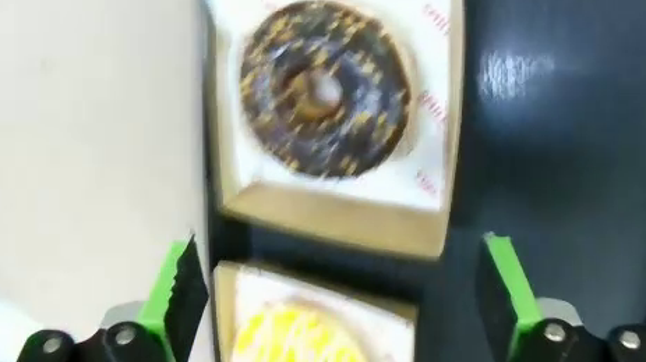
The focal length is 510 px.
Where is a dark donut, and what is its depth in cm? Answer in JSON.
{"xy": [314, 38], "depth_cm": 23.8}
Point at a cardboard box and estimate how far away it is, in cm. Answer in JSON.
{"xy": [391, 229], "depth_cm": 24.7}
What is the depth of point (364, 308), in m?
0.267
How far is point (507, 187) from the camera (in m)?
0.243
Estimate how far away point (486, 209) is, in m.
0.250
